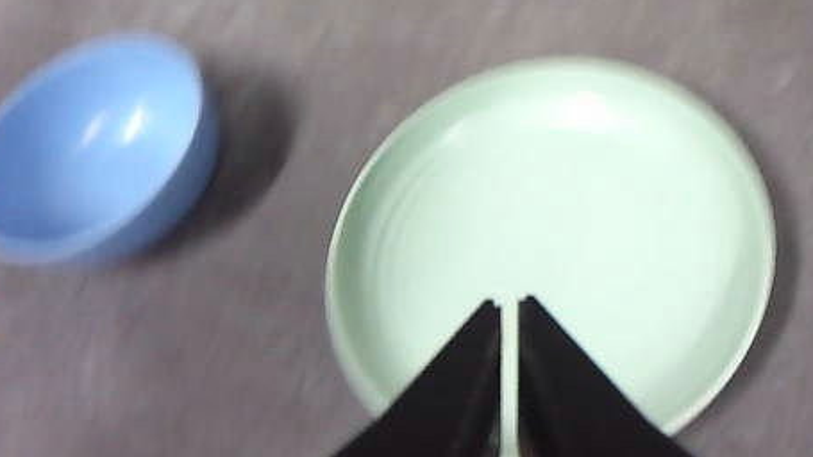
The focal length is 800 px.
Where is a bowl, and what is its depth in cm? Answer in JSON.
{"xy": [86, 147], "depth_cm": 48.3}
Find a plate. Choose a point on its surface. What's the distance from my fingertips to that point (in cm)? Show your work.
Where the fingertips would meet: at (512, 324), depth ≈ 12.3 cm
Plate: at (556, 231), depth ≈ 39.0 cm
Ahead = object depth - fingertip depth = 39.0 - 12.3 = 26.7 cm
Right of the fingertips ≈ 2.4 cm
Down from the fingertips ≈ 1.9 cm
Total distance = √(ahead² + right² + down²) = √(26.7² + 2.4² + 1.9²) = 26.9 cm
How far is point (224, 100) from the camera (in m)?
0.493
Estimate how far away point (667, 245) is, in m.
0.372
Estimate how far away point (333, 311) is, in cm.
37.1
